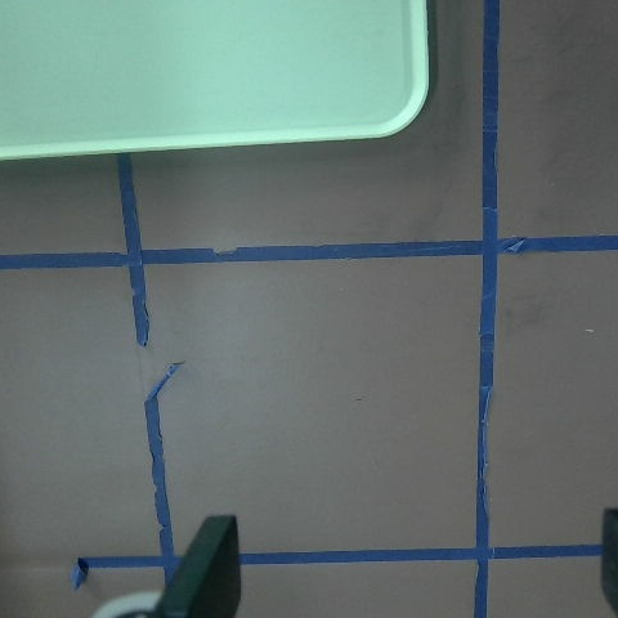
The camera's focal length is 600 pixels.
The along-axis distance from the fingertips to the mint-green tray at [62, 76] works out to 24.0 centimeters.
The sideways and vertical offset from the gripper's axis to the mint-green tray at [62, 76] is 21.3 centimeters to the left and 18.4 centimeters up.
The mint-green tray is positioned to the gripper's left.
